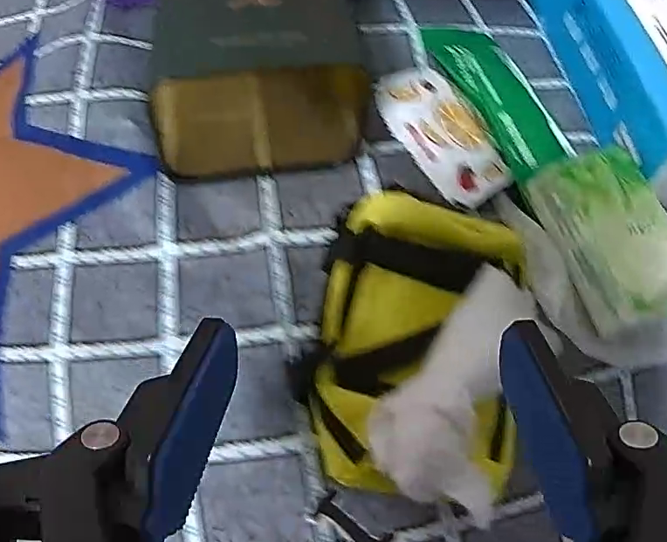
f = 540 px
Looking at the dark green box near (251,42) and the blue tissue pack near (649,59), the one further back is the blue tissue pack.
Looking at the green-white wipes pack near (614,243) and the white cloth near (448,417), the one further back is the green-white wipes pack.
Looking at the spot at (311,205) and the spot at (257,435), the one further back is the spot at (311,205).
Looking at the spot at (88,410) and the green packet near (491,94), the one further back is the green packet near (491,94).
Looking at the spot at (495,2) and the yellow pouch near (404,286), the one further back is the spot at (495,2).
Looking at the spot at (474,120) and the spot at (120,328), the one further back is the spot at (474,120).
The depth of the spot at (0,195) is 20 cm.
